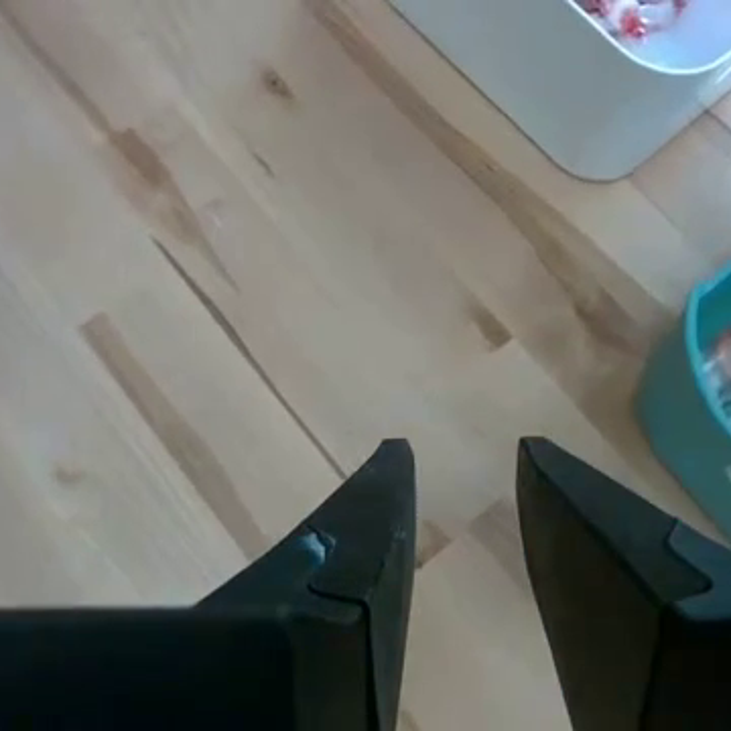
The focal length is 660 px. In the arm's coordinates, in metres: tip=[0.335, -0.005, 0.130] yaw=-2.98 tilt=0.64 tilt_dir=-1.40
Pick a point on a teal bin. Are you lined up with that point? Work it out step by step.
Teal bin: pixel (689, 407)
Spot straight below the gripper: (448, 518)
Offset right in the picture ≈ 0.072 m
Offset up in the picture ≈ 0.031 m
Picture right, in the arm's axes = (cos(yaw), sin(yaw)) = (cos(-2.98), sin(-2.98)) = (-0.987, -0.161)
Picture up, in the arm's axes = (-sin(yaw), cos(yaw)) = (0.161, -0.987)
Move = offset right × picture right + offset up × picture up = 0.072 × (-0.987, -0.161) + 0.031 × (0.161, -0.987) = (-0.066, -0.042) m
New position = tip + move = (0.335, -0.005) + (-0.066, -0.042) = (0.269, -0.047) m
Distance to move = √((-0.066)² + (-0.042)²) = 0.078 m
Lined up (within 0.02 m)? 0.078 ≥ 0.02, so no
